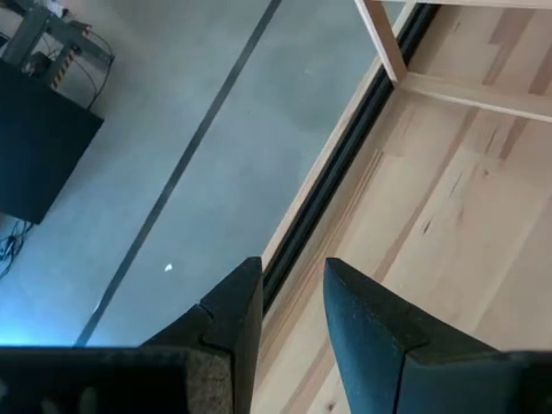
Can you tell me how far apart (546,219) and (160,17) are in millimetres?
2781

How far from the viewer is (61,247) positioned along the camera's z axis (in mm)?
2305

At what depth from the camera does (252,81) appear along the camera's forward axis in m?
1.861

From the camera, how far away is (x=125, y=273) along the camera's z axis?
1910mm

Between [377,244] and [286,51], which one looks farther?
[286,51]

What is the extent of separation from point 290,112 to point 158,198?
2.746ft

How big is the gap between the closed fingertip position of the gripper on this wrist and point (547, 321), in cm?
29.0

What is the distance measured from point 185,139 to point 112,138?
2.313 ft

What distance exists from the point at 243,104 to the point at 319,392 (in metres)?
1.643

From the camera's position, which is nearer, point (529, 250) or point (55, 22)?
point (529, 250)

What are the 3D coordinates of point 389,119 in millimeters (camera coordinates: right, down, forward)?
(128, -99, 425)

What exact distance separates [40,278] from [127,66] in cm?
154.6

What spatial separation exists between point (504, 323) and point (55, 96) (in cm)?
265.2

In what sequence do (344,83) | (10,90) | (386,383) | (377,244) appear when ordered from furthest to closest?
(10,90) → (344,83) → (377,244) → (386,383)

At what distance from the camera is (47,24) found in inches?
96.60

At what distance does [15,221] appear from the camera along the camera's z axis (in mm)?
2741

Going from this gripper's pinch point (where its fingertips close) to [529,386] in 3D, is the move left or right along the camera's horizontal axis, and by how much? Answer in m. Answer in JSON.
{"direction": "right", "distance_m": 0.019}

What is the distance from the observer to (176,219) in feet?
6.022

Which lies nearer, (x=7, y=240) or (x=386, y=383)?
(x=386, y=383)

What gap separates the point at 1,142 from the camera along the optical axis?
2.184 m

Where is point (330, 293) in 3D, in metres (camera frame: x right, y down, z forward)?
(0.014, 0.022, 0.096)

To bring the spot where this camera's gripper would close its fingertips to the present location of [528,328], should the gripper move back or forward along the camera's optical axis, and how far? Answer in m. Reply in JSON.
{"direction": "forward", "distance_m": 0.193}

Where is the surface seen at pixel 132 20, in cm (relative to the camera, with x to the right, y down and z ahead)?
(-107.7, -140.4, 275.2)

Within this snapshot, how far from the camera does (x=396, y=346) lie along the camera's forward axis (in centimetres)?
6.3

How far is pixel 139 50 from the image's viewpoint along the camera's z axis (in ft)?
8.400

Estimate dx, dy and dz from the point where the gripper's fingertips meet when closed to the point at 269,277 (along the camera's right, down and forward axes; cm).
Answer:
(-1.4, 6.0, 31.1)

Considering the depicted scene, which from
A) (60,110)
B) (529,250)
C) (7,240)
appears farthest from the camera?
(7,240)
